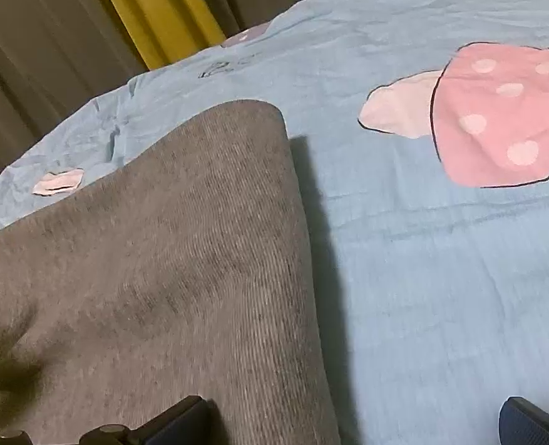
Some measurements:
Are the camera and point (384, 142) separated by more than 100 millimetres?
Yes.
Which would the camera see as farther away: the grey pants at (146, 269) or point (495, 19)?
Point (495, 19).
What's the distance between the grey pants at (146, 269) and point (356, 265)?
93 millimetres.
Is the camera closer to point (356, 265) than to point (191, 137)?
Yes.
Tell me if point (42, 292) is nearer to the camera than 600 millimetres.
Yes.
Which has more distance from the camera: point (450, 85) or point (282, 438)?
Point (450, 85).
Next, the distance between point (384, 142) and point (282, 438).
171 millimetres.
